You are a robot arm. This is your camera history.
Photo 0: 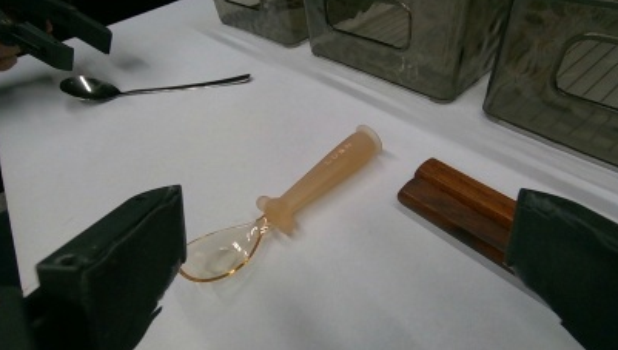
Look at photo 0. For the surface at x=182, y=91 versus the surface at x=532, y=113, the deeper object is the surface at x=182, y=91.
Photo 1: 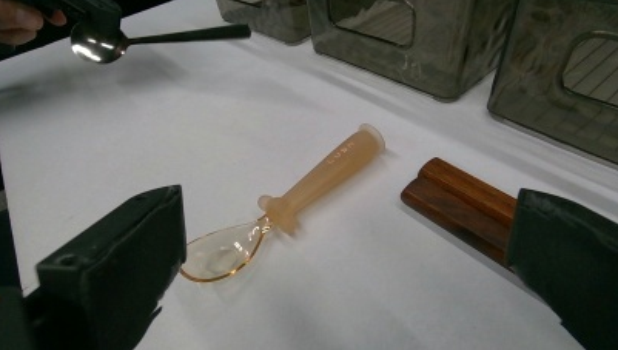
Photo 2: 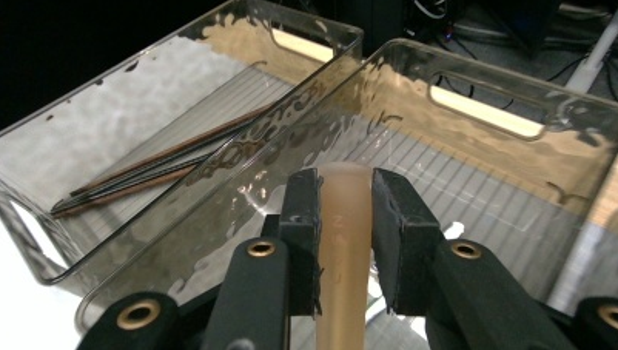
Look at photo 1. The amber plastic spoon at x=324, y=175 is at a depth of 18.6 cm.
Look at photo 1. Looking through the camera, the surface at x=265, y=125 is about 24.4 cm away.
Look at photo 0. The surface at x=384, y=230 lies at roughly 16.7 cm from the camera.
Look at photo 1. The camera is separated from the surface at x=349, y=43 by 26.8 cm.
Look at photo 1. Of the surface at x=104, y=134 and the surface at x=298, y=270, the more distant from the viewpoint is the surface at x=104, y=134.
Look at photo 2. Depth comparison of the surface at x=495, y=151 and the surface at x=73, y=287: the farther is the surface at x=495, y=151.
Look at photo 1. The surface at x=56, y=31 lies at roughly 49.4 cm from the camera.
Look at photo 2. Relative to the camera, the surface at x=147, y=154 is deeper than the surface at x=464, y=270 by 25.6 cm.
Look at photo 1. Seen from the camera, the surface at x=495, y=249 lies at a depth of 14.1 cm.
